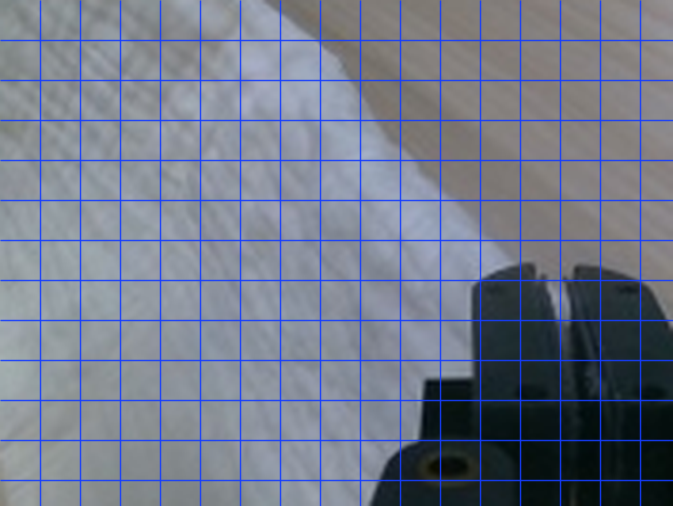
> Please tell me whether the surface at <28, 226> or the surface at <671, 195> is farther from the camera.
The surface at <28, 226>.
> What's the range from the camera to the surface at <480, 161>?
Approximately 10.0in.
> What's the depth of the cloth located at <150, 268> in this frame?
Approximately 9.8in.
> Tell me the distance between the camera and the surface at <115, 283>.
Approximately 10.0in.
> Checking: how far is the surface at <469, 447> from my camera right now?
Approximately 2.8in.
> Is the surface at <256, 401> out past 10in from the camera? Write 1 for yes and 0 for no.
0
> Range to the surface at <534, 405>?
Approximately 2.9in.
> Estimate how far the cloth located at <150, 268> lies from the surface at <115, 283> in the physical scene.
Approximately 0.5in.
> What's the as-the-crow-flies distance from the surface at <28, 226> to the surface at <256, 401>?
Approximately 4.9in.
